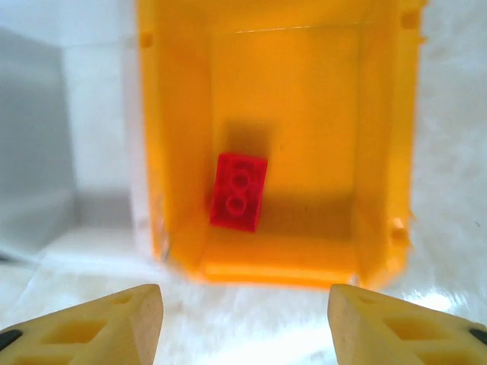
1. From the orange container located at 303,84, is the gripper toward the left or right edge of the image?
Left.
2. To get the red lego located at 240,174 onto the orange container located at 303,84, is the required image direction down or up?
Up.
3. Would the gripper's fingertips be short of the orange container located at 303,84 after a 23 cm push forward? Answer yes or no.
No.
